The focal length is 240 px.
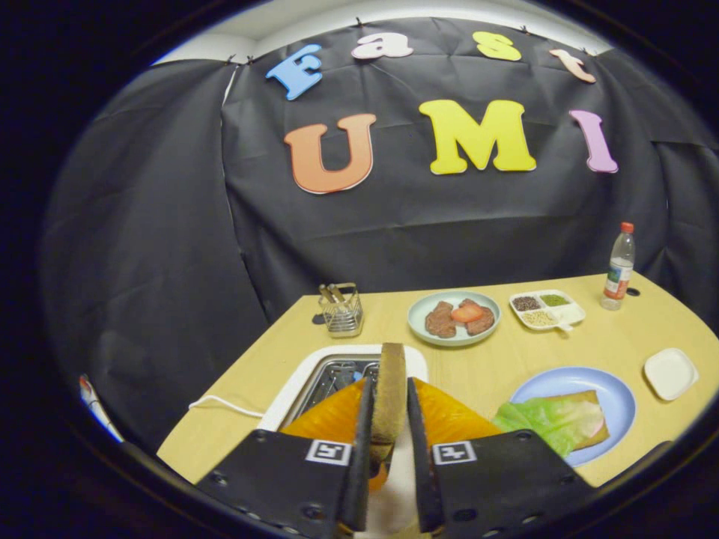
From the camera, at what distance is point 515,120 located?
20.27 inches

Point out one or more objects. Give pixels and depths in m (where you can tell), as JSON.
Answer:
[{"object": "white toaster", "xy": [311, 374], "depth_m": 0.187}, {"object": "bread slice", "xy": [389, 388]}, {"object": "wooden table", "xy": [483, 367], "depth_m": 0.328}, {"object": "blue plate", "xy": [614, 393]}, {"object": "meat plate", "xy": [419, 319], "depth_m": 0.511}]

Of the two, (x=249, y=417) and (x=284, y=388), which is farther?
(x=249, y=417)

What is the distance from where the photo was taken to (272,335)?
57.9 centimetres

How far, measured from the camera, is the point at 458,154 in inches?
25.02

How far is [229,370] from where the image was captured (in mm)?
430

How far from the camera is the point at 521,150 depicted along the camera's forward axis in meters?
0.555

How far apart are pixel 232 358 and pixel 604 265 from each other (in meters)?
1.539

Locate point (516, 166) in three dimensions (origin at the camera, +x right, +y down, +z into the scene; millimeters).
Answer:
(485, -392, 584)

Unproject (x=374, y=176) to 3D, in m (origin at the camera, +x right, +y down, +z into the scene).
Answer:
(0.037, -0.345, 0.726)

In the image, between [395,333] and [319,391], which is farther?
[395,333]

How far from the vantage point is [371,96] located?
62.0 cm

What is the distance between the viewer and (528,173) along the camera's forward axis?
0.576 meters

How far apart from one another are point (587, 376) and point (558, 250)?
0.621 metres

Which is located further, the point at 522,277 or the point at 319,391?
the point at 522,277

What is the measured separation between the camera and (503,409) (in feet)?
0.668

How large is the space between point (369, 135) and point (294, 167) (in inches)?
11.18

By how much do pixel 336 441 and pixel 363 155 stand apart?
0.814 m
